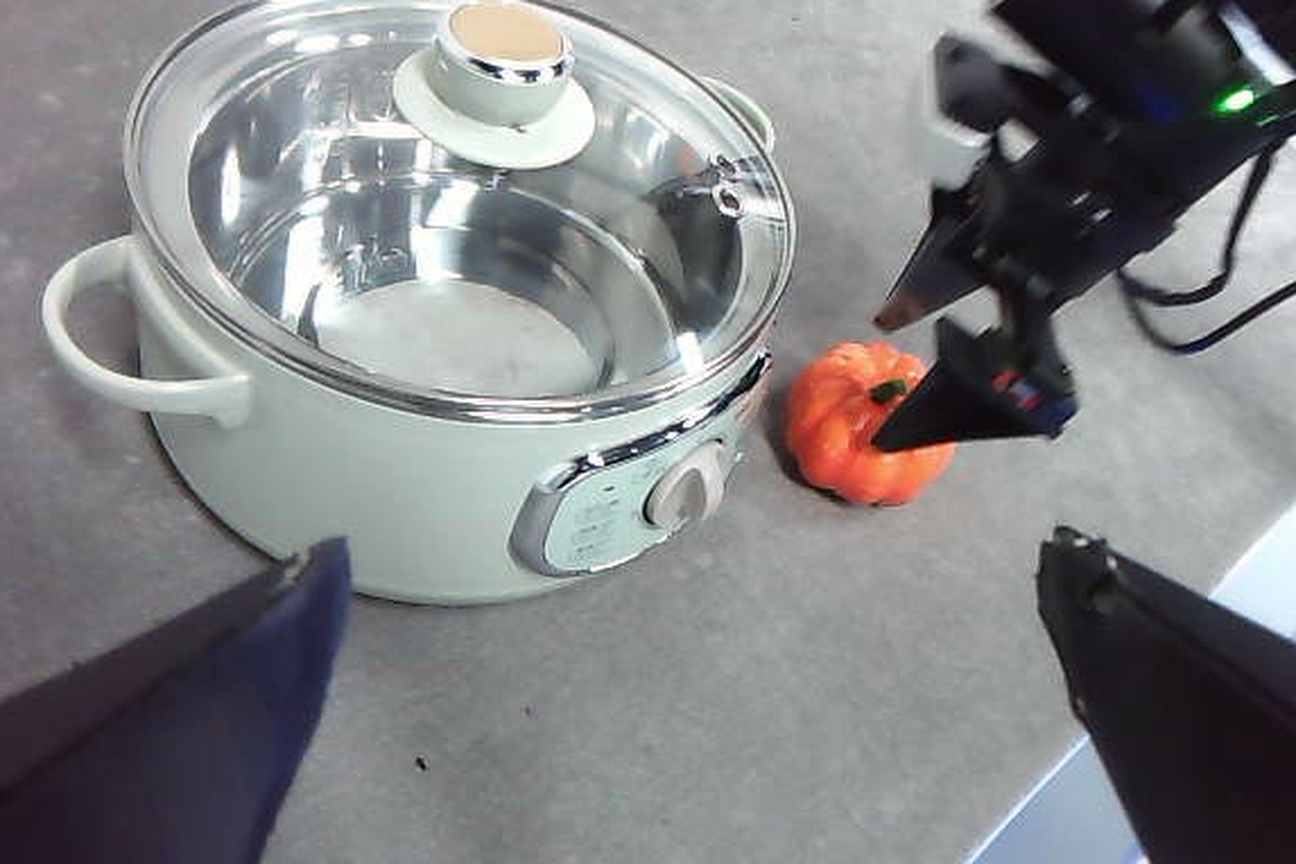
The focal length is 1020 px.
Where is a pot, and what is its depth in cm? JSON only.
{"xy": [435, 426], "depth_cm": 32.0}
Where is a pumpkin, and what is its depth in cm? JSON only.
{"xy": [860, 426], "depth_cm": 47.7}
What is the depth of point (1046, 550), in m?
0.136
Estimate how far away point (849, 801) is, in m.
0.406
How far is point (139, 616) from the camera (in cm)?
39.3
